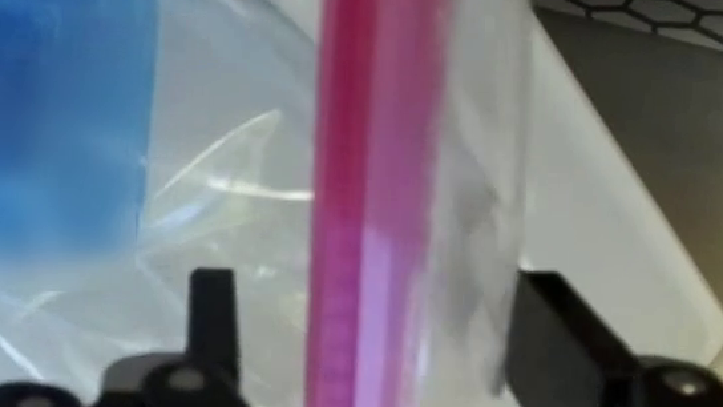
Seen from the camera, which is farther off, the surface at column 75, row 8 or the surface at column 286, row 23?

It's the surface at column 286, row 23.

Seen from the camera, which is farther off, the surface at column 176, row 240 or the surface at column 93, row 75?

It's the surface at column 176, row 240.

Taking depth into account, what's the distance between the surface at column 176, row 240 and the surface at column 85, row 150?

Best guess: 5.8 centimetres.

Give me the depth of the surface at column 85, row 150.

32.8 centimetres from the camera.

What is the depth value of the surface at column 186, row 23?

Close to 33.5 centimetres.

